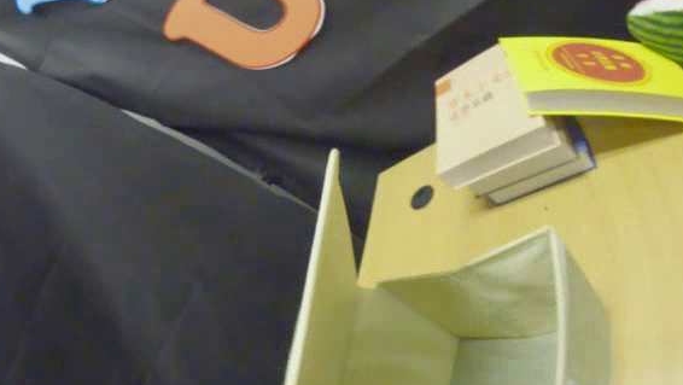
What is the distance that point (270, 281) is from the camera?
1.01 meters

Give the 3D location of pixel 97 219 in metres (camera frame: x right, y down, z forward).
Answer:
(-0.580, 0.045, 0.824)

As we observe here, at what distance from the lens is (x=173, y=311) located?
0.85 m

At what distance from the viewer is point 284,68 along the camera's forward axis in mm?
853

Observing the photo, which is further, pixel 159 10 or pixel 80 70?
pixel 80 70

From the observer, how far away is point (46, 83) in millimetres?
864

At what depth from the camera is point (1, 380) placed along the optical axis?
1.789 feet

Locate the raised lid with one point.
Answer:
(317, 321)

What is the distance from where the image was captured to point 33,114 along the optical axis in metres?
0.82

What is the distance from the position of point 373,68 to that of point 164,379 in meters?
0.94

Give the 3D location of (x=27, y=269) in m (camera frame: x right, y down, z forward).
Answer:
(-0.718, 0.160, 0.688)

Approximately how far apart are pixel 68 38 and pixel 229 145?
0.61 meters

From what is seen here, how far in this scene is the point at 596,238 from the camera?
40.7 cm

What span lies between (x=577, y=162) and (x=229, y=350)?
0.89 m

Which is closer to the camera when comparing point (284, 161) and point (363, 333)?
point (363, 333)

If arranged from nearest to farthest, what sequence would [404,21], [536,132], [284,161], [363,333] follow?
[363,333]
[536,132]
[404,21]
[284,161]

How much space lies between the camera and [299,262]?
107.2 centimetres

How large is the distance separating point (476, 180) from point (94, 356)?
0.89 m
